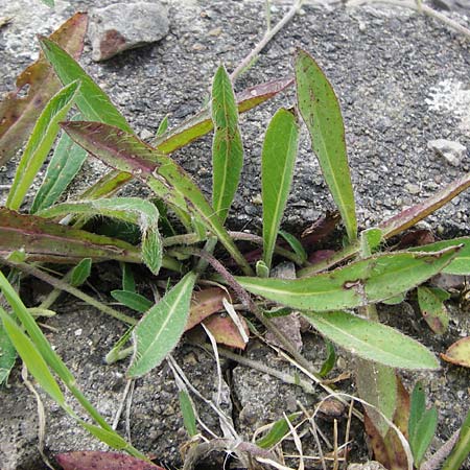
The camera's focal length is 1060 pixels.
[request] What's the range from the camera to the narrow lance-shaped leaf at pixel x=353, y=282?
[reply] 32.3 cm
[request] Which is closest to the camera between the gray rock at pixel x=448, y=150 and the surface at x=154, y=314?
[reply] The surface at x=154, y=314
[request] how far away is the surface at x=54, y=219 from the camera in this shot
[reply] 34.7 cm
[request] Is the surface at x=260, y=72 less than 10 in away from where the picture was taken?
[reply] Nope
